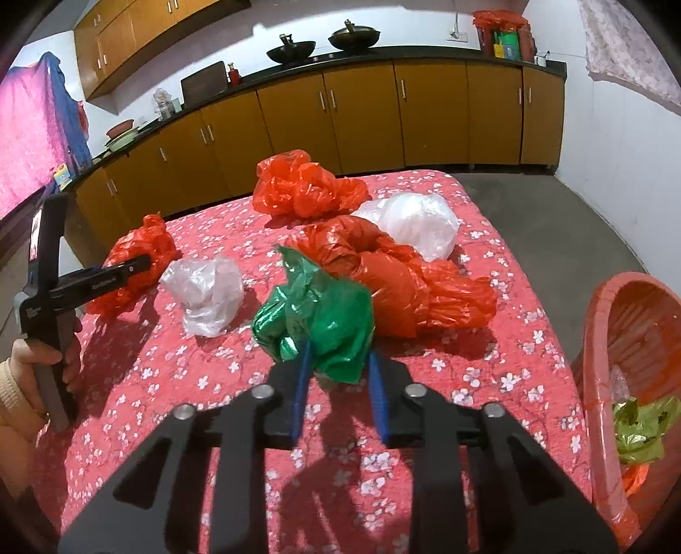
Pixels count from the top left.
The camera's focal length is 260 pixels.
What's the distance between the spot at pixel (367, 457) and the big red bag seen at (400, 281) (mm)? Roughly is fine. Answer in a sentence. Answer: The distance is about 93 millimeters.
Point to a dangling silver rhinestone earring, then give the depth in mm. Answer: There isn't a dangling silver rhinestone earring in this view.
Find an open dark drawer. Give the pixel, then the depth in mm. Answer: This photo doesn't show any open dark drawer.
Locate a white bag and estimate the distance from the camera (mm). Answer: (413, 226), 167 millimeters
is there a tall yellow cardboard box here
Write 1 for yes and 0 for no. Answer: 0
